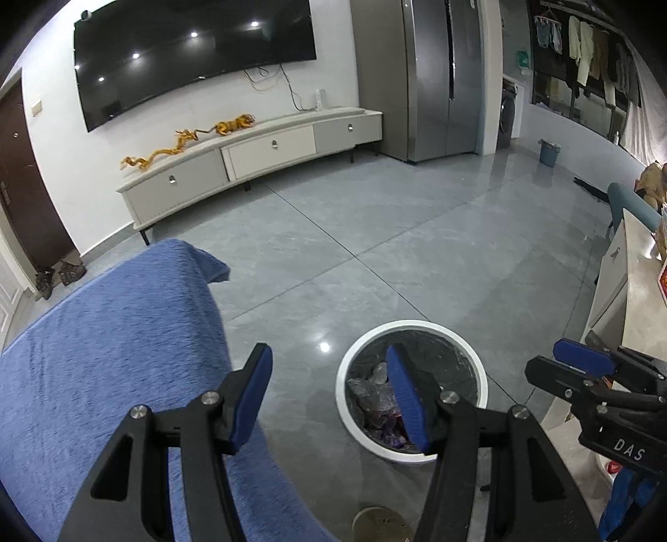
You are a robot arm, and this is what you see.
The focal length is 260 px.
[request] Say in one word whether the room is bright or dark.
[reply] Bright
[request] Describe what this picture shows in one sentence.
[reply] A wide-angle view of a living room with a gray tiled floor, showing black gripper jaws with blue pads near a white-rimmed trash bin, a blue cloth-covered surface, a long low cabinet beneath a wall-mounted TV, and a large gray fridge.
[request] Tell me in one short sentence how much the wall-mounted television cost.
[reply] The photo can't show what the television cost.
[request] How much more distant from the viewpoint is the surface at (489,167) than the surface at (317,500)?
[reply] 127.8 cm.
